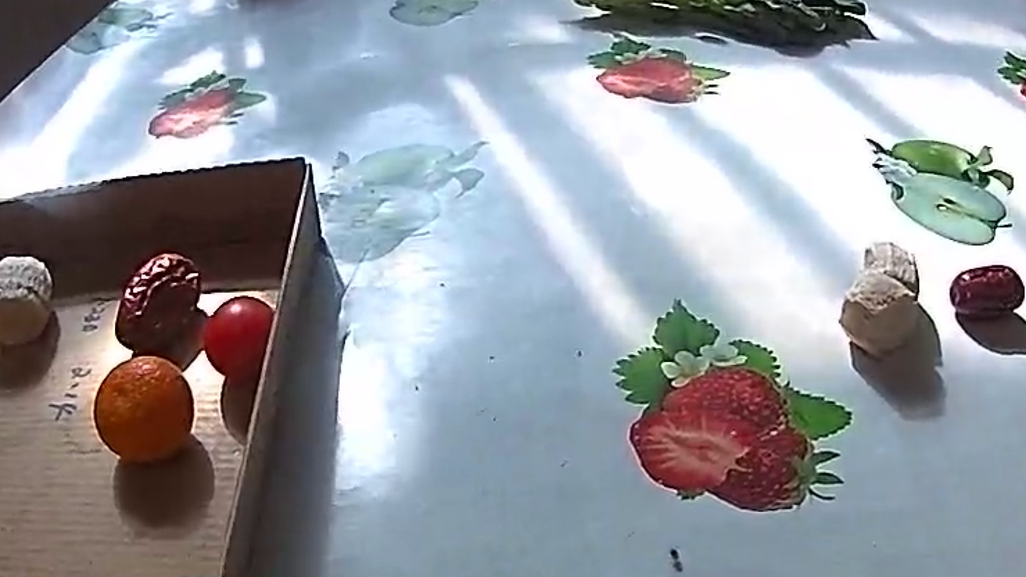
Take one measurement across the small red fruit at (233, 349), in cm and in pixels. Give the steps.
Real size: about 3.3 cm
Opposite edges: (226, 385), (244, 295)
Size in the image = sqrt((244 - 226)^2 + (385 - 295)^2) = 92 px
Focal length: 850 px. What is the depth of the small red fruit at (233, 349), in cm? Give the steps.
Distance = focal length * real size / size in the image = 850 * 3.3 / 92 = 30.5 cm
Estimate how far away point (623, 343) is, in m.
0.31
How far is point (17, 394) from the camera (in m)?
0.30
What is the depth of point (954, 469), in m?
0.26
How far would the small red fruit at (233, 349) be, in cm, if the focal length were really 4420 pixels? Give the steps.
Distance = focal length * real size / size in the image = 4420 * 3.3 / 92 = 158.5 cm
